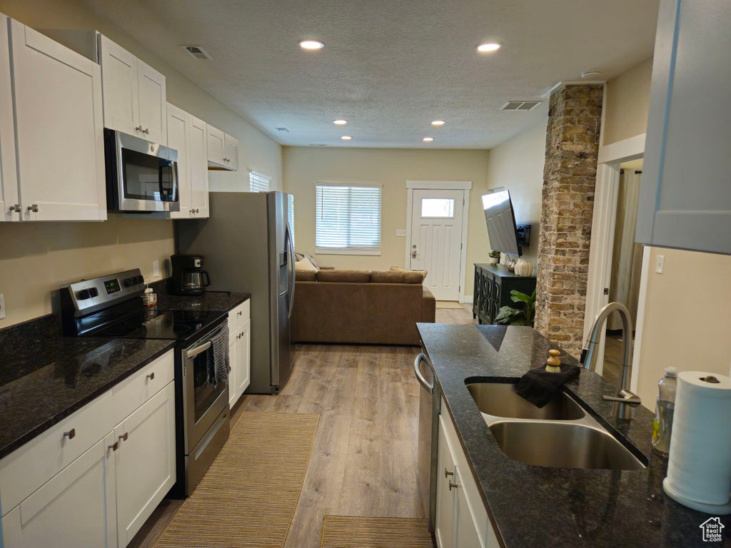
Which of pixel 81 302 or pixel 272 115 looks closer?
pixel 81 302

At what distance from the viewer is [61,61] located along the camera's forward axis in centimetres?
179

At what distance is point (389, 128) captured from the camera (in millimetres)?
5863

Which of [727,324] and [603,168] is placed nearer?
[727,324]

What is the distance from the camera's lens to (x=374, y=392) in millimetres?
3975

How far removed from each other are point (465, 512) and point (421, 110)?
4289mm

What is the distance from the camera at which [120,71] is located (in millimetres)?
2205

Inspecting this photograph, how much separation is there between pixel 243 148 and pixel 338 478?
4.19 metres

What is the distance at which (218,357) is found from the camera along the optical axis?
2.76 meters

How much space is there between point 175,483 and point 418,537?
132cm

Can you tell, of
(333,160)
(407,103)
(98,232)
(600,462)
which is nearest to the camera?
(600,462)

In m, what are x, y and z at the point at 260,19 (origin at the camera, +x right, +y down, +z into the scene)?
(-0.61, -1.50, 2.61)

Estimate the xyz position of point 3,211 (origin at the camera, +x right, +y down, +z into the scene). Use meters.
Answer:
(-1.26, -0.22, 1.54)

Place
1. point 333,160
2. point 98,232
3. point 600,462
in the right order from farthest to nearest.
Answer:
point 333,160 → point 98,232 → point 600,462

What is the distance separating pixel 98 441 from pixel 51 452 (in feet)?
0.89

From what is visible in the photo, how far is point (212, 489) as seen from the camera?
2.52 m

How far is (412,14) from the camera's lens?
2508mm

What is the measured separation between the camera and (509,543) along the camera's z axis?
896 millimetres

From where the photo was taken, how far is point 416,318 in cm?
520

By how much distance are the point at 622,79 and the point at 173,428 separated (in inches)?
158

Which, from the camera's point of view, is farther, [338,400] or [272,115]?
[272,115]

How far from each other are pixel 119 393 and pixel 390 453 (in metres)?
1.81

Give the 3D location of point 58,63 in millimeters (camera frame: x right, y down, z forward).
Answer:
(-1223, -840, 1768)
